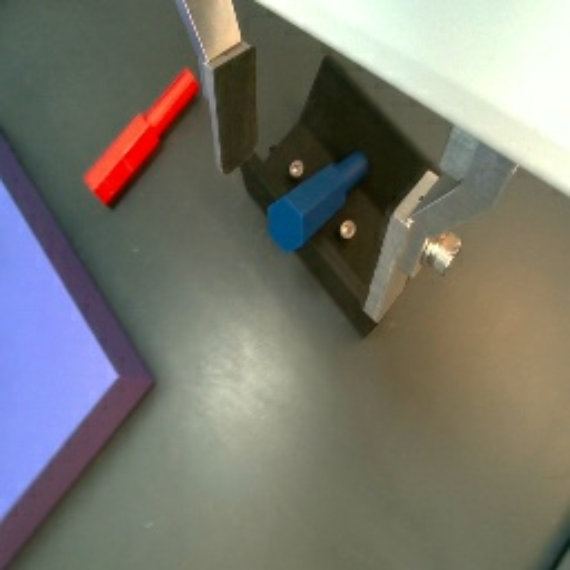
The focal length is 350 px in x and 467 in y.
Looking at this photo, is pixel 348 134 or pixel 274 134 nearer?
pixel 348 134

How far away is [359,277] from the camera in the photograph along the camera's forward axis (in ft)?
0.79

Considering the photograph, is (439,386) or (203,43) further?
(439,386)

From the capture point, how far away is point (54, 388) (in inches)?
7.57

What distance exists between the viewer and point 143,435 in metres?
0.24

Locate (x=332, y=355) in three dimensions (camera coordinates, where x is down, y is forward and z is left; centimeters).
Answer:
(3.5, 23.9, -3.7)

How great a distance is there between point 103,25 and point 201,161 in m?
0.14

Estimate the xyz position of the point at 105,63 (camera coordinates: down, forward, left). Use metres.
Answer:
(-0.144, 0.295, 0.147)

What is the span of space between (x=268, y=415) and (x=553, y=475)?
0.18 metres

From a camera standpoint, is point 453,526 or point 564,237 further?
point 564,237

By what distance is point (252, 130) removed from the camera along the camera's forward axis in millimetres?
173

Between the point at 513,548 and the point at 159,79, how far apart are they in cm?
35.7

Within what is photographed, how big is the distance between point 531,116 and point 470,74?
1.2cm

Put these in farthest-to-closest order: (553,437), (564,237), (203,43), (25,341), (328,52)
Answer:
(328,52) → (564,237) → (553,437) → (25,341) → (203,43)

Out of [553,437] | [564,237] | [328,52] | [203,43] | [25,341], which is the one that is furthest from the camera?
[328,52]

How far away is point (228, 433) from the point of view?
0.767 ft

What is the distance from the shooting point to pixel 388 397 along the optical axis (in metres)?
0.23

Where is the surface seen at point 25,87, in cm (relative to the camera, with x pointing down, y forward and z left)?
(-12.8, 29.6, 21.7)

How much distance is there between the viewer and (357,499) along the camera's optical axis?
221 millimetres

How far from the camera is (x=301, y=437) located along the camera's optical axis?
230mm

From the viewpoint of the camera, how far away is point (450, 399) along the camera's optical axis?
9.00 inches

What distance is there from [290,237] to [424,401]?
13.0cm

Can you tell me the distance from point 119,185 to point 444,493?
276 millimetres
